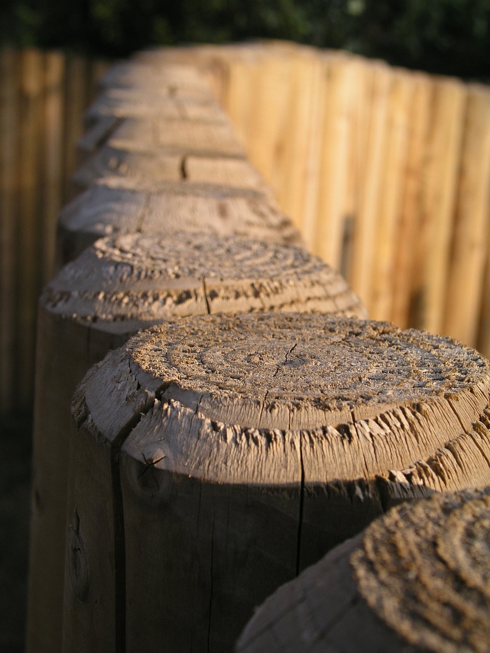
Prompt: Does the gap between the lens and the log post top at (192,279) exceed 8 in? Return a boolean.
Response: true

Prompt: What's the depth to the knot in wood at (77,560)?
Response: 13.8 in

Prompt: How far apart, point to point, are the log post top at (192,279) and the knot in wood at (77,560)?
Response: 4.2 in

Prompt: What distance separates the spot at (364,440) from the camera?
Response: 12.5 in

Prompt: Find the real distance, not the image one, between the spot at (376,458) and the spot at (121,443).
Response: 2.8 in

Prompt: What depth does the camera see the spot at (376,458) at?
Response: 12.5 in

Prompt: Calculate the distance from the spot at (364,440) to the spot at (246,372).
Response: 1.7 in

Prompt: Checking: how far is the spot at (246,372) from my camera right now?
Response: 13.3 in

